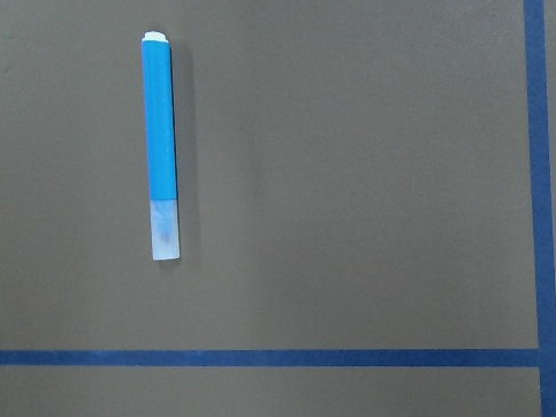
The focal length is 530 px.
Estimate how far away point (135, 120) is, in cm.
32.7
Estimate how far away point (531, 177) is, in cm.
28.4
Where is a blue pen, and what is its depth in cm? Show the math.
Position in the image: (154, 46)
Edge pixels: (154, 31), (166, 259)
Apparent size = sqrt((166 - 154)^2 + (259 - 31)^2) = 228 px
Actual size ≈ 13.4 cm
Depth = focal length * actual size / apparent size = 530 * 13.4 / 228 = 31.1 cm
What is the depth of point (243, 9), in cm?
31.2
